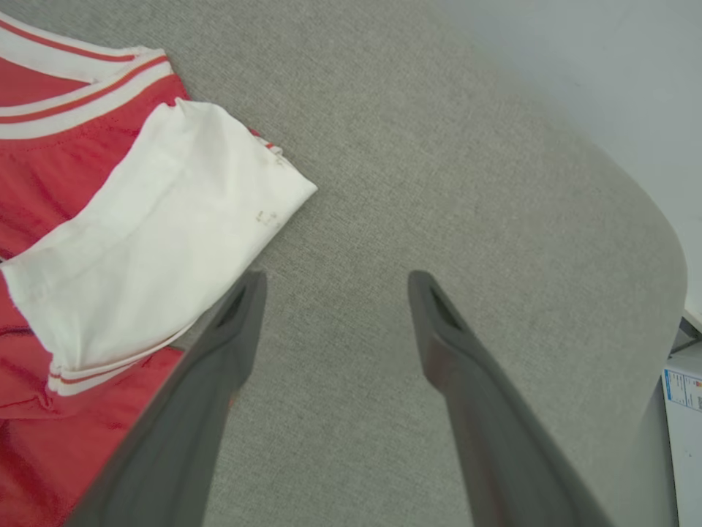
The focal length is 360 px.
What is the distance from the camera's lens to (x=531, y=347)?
0.866 ft

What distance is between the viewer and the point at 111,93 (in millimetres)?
178

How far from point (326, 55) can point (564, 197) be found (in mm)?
207

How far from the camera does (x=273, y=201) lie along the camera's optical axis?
0.184 meters

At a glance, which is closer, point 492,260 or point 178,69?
point 178,69

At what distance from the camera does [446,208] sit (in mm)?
243

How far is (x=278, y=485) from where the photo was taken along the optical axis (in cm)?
20.8

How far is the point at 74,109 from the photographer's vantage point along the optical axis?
6.83 inches

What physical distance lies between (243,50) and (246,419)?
21.7 cm

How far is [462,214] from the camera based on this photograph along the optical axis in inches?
9.74

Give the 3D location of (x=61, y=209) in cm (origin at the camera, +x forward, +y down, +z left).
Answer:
(16.9, -2.7, 14.7)

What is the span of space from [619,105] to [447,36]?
28.9cm

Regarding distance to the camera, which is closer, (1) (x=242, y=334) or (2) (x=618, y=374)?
(1) (x=242, y=334)

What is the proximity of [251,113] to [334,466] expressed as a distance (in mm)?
220

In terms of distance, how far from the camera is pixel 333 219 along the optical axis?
0.218m

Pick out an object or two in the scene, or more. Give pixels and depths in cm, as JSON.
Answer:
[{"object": "blue label", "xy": [695, 396], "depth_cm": 72.2}]

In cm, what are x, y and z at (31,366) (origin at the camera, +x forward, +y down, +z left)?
(15.2, 4.7, 14.7)

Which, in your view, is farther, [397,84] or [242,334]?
[397,84]
